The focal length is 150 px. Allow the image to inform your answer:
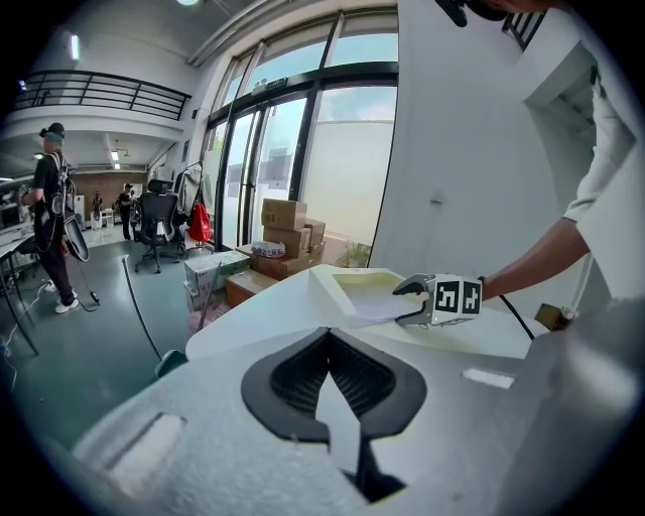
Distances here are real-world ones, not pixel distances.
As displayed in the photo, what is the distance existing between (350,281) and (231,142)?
2888 millimetres

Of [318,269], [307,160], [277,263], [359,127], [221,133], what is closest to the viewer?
[318,269]

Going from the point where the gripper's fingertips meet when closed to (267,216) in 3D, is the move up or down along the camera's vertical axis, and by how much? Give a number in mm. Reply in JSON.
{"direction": "up", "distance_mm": 288}

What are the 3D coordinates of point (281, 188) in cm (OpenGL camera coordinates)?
(-48.9, 77.9, -168.5)

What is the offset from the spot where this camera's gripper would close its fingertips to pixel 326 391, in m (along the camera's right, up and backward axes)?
(-0.004, -0.142, -0.064)

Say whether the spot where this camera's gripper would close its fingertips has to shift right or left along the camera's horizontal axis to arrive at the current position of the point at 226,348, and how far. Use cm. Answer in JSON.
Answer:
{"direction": "left", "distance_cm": 16.9}

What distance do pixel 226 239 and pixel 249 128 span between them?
5.865 ft

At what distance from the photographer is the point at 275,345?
9.37 inches

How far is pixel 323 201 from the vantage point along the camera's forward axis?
59.62 inches

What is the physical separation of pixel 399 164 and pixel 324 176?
0.78 m

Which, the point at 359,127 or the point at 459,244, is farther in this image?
the point at 359,127

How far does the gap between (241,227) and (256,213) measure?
346 millimetres

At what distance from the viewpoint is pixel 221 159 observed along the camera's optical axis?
198.1 centimetres

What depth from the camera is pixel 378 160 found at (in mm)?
1210

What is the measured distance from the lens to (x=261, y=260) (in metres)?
0.86

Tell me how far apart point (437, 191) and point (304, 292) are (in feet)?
3.57

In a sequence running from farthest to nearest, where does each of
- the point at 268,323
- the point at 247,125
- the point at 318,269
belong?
the point at 247,125 > the point at 318,269 > the point at 268,323

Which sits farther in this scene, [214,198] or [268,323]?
[214,198]

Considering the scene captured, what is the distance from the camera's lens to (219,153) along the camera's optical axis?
6.862 ft

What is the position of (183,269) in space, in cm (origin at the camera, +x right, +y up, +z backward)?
(-190.7, -20.5, -165.4)

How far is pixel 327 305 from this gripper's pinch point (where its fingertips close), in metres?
0.23

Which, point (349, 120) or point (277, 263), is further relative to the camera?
point (349, 120)

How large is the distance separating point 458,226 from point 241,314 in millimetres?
1276

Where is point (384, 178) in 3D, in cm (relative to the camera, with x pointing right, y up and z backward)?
(54.6, 67.5, -121.8)

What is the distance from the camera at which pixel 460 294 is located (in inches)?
8.45

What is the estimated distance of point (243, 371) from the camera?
0.577ft

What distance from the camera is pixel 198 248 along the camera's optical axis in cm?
211.8
